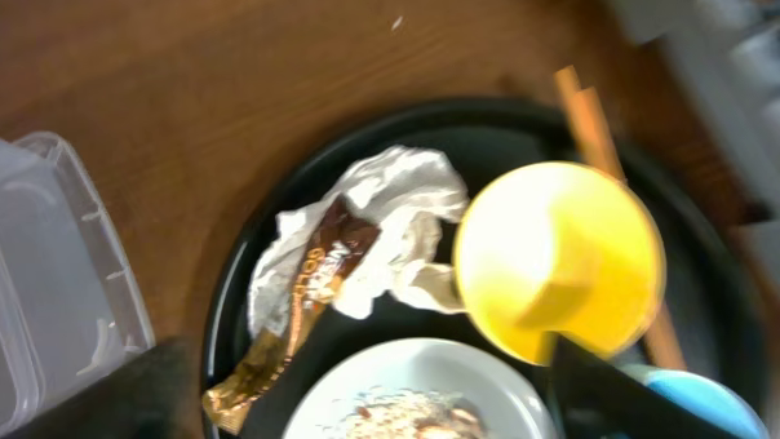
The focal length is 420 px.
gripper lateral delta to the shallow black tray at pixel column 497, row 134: Right: 9.4 cm
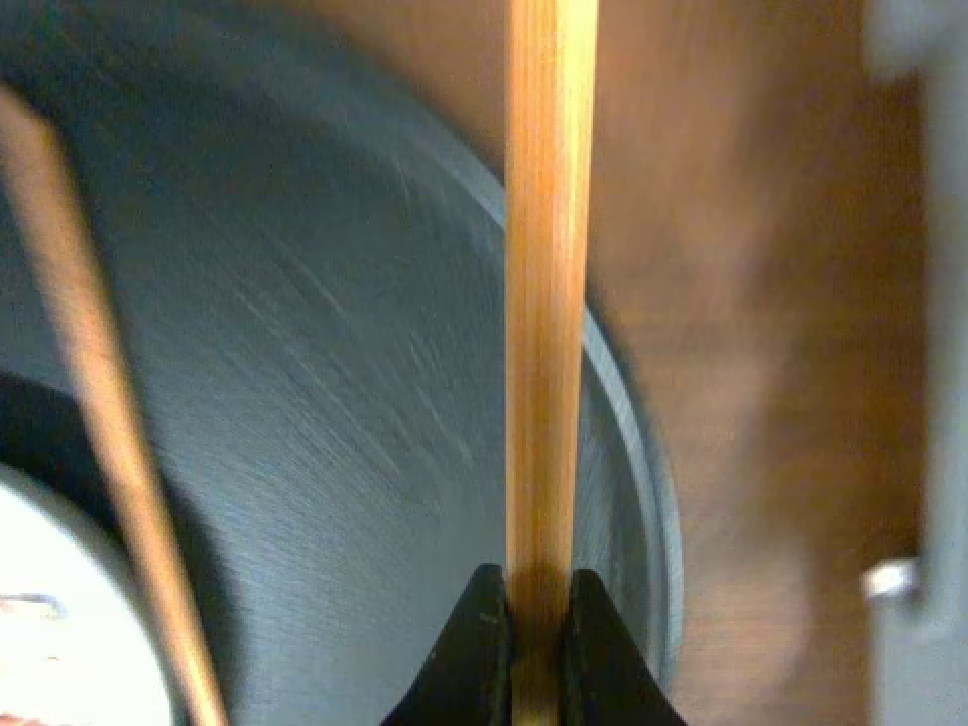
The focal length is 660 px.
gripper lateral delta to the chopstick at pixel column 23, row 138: Left: 13.7 cm
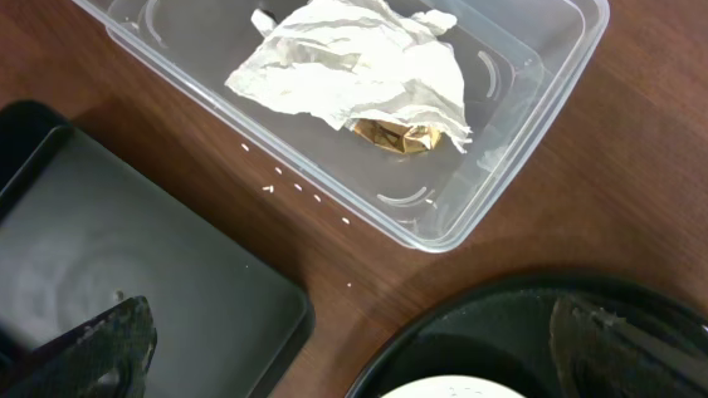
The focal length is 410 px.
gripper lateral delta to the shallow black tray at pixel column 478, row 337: Right: 9.3 cm
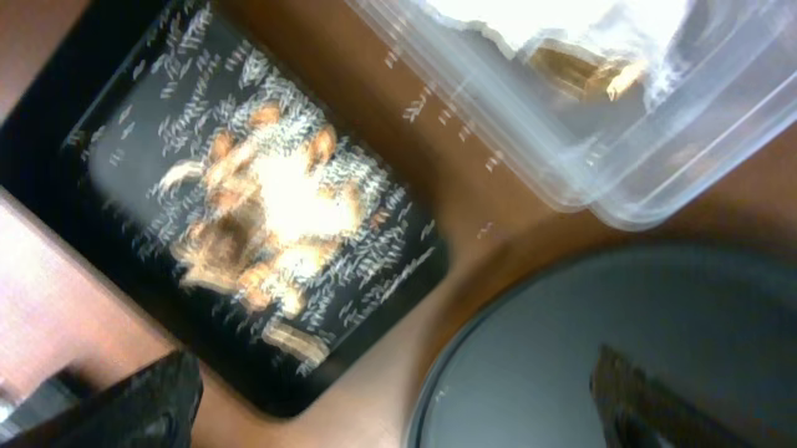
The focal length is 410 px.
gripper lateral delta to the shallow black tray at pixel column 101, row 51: Left: 20.3 cm
